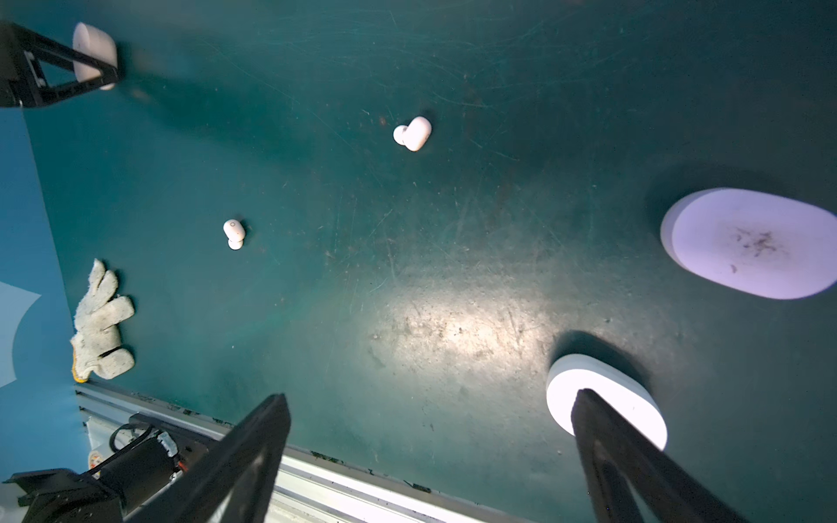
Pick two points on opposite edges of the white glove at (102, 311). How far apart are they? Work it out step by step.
Physical size ≈ 16.6 cm
Edge pixels: (102, 262), (102, 377)
Size in pixels = 377 − 262 = 115 px
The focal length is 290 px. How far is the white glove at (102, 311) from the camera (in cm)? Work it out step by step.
Distance from the camera = focal length × physical size ÷ size in pixels = 290 × 16.6 ÷ 115 = 41.9 cm
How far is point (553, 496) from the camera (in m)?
0.21
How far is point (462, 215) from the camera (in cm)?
20.5
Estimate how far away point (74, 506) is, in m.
0.31
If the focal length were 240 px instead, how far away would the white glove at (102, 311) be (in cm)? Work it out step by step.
Distance from the camera = focal length × physical size ÷ size in pixels = 240 × 16.6 ÷ 115 = 34.6 cm
